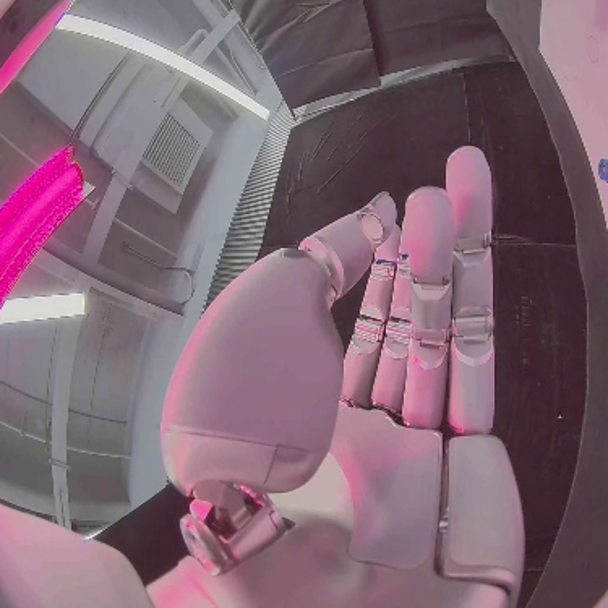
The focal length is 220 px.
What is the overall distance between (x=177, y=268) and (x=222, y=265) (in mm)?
705

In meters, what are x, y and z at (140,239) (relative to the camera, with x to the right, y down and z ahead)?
(-1.422, -0.409, 1.591)

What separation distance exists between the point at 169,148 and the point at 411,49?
1.868 meters

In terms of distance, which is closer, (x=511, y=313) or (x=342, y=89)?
(x=511, y=313)

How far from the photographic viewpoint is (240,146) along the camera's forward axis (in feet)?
6.273

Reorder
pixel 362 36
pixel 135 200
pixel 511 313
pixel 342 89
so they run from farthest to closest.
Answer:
1. pixel 135 200
2. pixel 342 89
3. pixel 362 36
4. pixel 511 313

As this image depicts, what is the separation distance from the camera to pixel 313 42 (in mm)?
824

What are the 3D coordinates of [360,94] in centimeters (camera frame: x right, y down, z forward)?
(31.3, -97.3, 101.9)

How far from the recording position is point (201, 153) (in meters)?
1.742

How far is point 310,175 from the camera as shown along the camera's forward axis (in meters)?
1.113

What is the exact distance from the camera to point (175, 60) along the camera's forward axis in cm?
86.3

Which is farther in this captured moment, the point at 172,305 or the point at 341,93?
the point at 172,305

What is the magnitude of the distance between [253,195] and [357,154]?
80.7 cm

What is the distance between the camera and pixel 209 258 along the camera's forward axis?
177.0 centimetres

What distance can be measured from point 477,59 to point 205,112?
220.6cm

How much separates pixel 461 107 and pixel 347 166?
610mm

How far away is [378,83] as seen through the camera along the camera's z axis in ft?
3.051

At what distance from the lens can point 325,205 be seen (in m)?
1.015

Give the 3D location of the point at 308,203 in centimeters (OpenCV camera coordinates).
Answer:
(2.1, -41.2, 108.0)

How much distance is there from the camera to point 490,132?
598mm

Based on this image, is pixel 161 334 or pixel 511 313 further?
pixel 161 334

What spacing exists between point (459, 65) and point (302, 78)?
0.902 metres

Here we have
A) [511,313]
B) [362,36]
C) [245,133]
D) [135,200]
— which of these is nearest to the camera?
[511,313]
